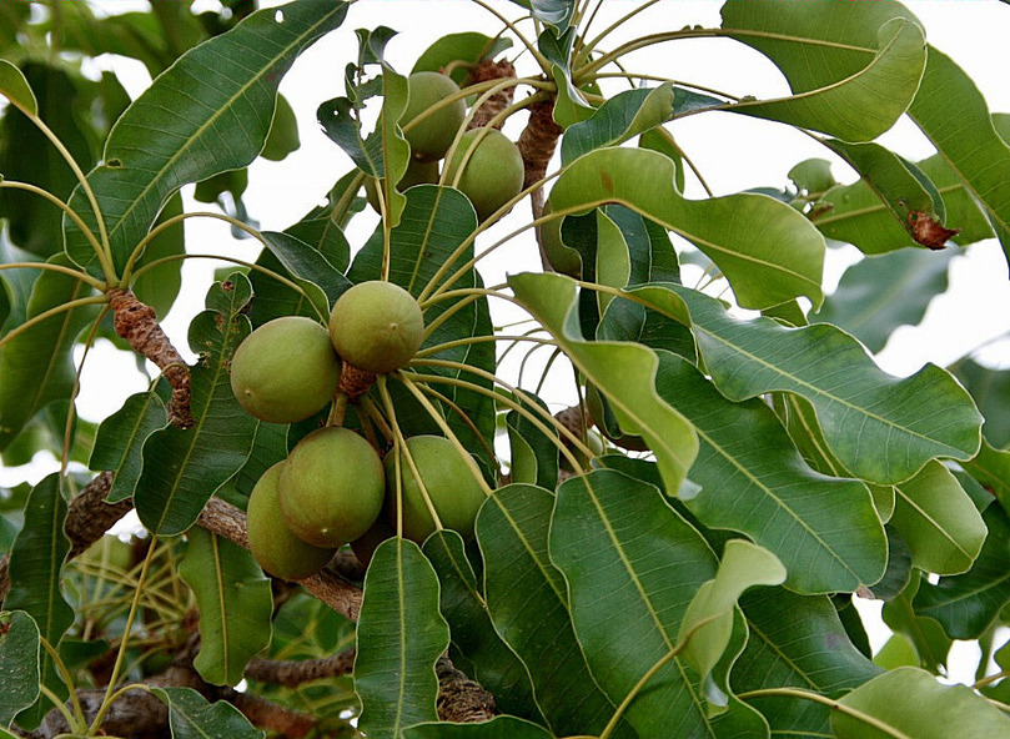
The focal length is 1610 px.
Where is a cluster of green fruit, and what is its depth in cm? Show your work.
Location: (338, 456)
Edges: (338, 298), (363, 558)
Apparent size = sqrt((363 - 338)**2 + (558 - 298)**2) = 261 px
Real size ~ 9.7 cm
Depth = focal length * real size / apparent size = 1610 * 9.7 / 261 = 59.8 cm
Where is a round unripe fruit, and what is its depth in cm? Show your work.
Location: (331, 487)
Edges: (317, 546), (345, 428)
Apparent size = sqrt((345 - 317)**2 + (546 - 428)**2) = 121 px
Real size ~ 4.4 cm
Depth = focal length * real size / apparent size = 1610 * 4.4 / 121 = 58.5 cm
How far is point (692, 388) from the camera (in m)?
0.585
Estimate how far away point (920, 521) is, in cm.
63.6
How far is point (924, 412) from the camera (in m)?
0.559
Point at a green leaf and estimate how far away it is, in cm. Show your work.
Location: (832, 385)
Edges: (632, 292), (974, 452)
Apparent size = sqrt((974 - 632)**2 + (452 - 292)**2) = 378 px
Real size ~ 13.3 cm
Depth = focal length * real size / apparent size = 1610 * 13.3 / 378 = 56.6 cm
